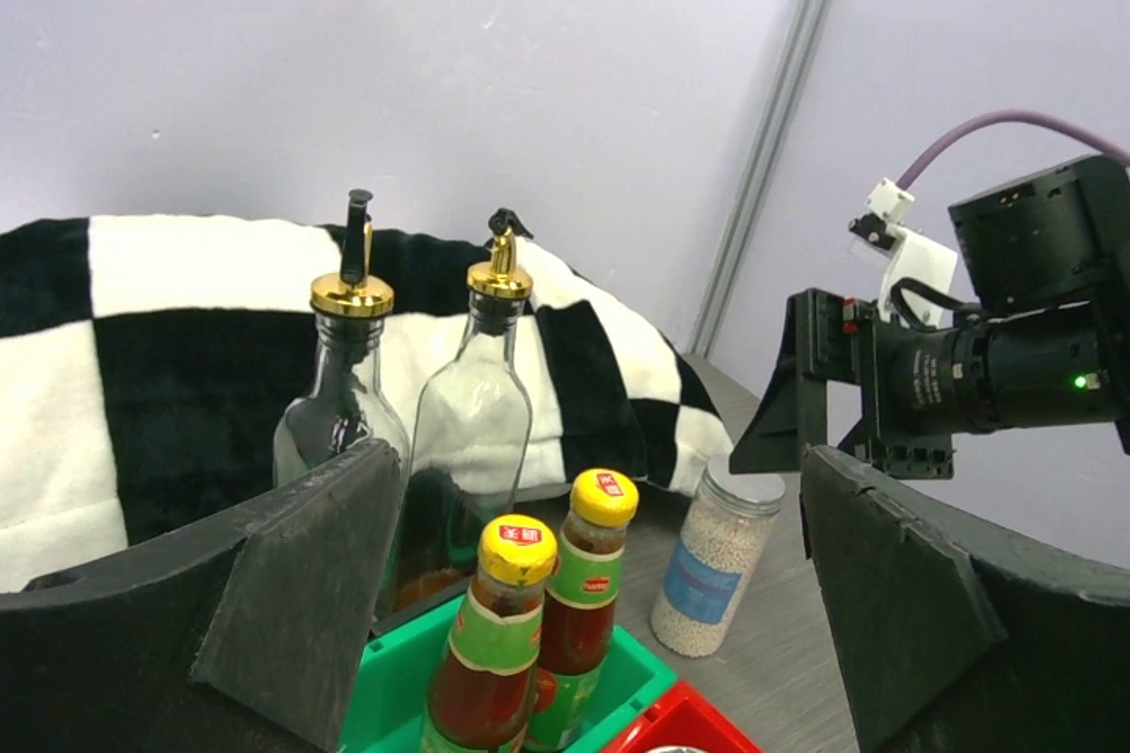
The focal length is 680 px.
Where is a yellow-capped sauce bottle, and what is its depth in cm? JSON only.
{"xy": [481, 691], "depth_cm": 30.2}
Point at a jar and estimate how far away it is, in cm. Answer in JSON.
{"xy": [738, 501], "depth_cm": 44.5}
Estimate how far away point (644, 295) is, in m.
0.957
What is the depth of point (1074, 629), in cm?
6.3
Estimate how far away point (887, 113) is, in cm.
80.0
